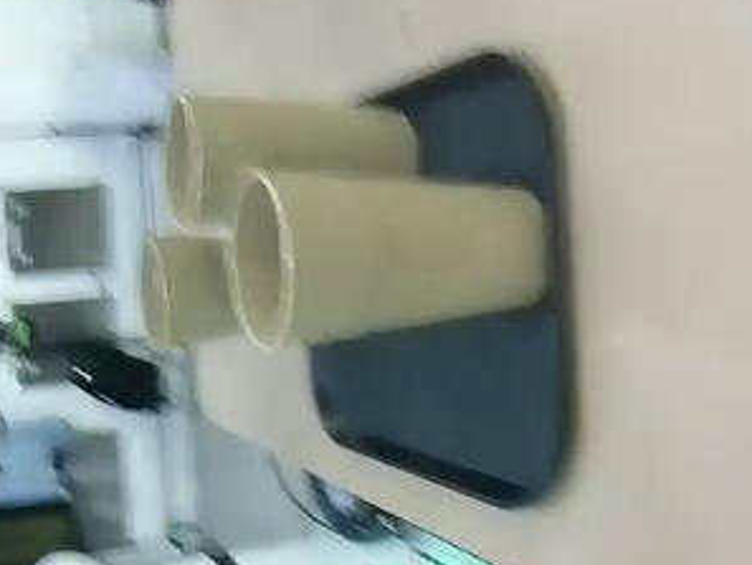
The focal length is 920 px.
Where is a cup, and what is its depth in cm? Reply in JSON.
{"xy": [338, 259], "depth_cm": 41.7}
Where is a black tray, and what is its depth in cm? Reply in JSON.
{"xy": [462, 401], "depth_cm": 58.4}
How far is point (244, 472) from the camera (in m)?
3.872
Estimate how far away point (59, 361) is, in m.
4.227
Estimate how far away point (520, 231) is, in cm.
46.5
